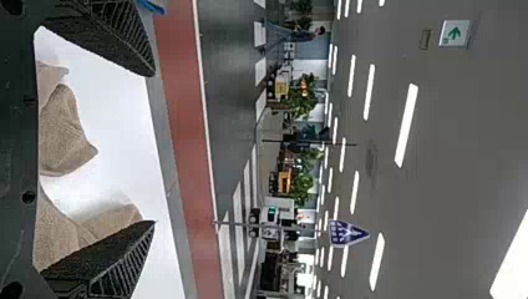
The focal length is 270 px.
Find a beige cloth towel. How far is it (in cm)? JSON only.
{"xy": [66, 151], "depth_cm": 31.1}
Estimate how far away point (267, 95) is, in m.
9.162
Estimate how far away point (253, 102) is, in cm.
655.1
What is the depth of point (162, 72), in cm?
214.3
